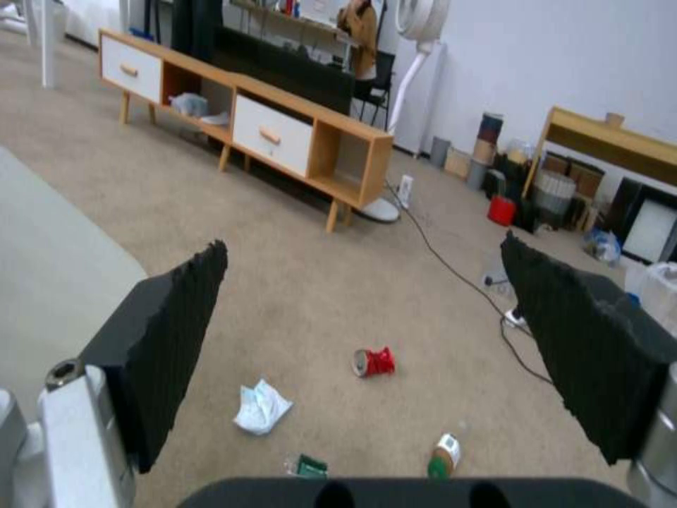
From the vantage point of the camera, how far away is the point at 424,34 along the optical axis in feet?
5.787

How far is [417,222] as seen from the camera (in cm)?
217.9

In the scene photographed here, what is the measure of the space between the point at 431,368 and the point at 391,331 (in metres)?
0.162

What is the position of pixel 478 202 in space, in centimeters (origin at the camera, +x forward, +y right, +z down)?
(314.4, 128.4, -35.3)

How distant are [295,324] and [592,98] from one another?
421.1 cm

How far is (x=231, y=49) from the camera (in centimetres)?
207.1

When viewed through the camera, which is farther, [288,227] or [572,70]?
[572,70]

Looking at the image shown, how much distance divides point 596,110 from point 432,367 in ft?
12.962

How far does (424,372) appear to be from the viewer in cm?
103.4

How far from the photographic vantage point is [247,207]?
1642 mm

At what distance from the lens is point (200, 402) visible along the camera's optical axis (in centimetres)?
74.0

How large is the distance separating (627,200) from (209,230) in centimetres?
340.1

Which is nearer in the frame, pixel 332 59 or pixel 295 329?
pixel 295 329

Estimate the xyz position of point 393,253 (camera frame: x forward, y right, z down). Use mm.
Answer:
(1693, 272, -2)

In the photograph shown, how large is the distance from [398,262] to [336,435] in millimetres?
931

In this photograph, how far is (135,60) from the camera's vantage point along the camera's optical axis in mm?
1946

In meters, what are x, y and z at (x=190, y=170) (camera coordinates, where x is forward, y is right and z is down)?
(1.790, -0.773, -0.328)

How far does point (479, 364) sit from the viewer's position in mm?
1147

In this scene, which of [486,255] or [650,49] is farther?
[650,49]

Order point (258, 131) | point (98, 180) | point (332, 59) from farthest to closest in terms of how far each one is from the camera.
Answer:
1. point (332, 59)
2. point (258, 131)
3. point (98, 180)

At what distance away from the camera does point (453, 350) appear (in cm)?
117.1

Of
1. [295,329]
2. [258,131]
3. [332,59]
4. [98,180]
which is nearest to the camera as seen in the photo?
[295,329]

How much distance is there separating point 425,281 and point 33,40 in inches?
155.84
